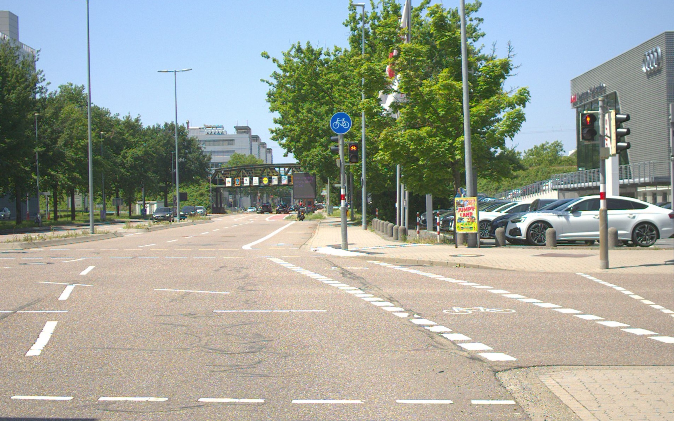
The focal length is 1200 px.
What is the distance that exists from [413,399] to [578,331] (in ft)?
15.0

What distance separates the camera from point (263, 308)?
50.2 feet

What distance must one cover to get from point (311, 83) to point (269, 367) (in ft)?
191

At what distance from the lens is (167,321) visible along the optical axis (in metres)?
13.9

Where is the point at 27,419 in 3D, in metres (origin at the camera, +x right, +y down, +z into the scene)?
(-2.04, 1.41, 7.99)

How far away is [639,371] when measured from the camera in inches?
397

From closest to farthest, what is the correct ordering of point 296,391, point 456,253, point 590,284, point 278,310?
point 296,391 → point 278,310 → point 590,284 → point 456,253

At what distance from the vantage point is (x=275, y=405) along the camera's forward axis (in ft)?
27.9

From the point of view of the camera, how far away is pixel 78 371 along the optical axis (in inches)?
397

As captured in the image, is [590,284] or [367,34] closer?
[590,284]

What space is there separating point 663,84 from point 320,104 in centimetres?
2724

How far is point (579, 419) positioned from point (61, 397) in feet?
12.0

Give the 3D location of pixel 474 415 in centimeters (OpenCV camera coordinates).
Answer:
(95, 141, 815)

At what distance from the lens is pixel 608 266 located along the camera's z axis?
2376cm

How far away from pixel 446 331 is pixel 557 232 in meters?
20.2

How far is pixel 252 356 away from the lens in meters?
10.9

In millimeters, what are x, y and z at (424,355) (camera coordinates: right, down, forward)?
(828, 1360, 11039)

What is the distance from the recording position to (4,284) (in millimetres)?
19966

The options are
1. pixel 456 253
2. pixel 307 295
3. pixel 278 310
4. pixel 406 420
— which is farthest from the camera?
pixel 456 253

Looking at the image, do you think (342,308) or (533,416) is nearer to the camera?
(533,416)

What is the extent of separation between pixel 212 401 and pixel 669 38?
72932mm

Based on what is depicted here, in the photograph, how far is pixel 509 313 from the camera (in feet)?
47.8

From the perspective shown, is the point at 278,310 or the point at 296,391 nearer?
the point at 296,391
